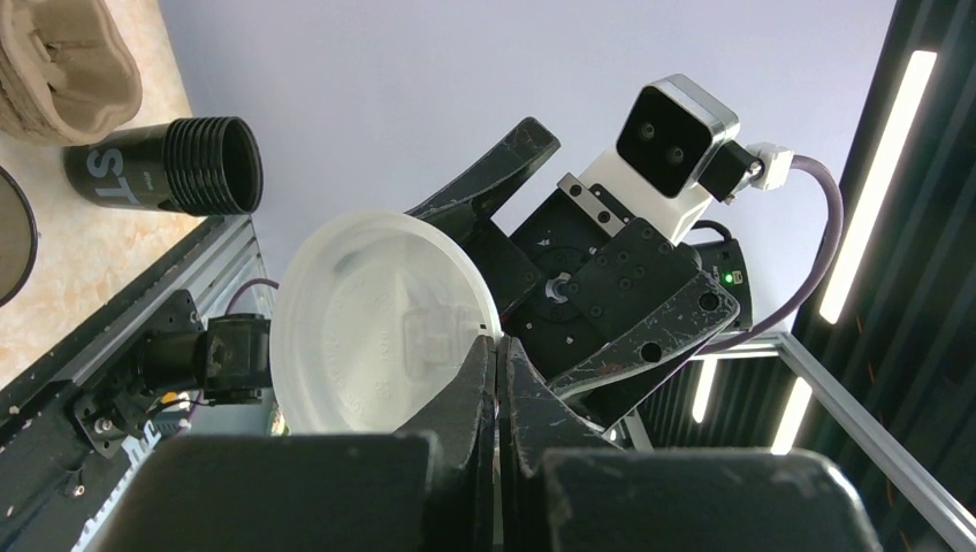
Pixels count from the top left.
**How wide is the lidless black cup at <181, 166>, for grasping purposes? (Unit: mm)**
73 millimetres

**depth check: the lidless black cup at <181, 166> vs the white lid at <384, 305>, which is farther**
The lidless black cup

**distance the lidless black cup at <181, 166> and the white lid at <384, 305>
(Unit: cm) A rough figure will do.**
36 centimetres

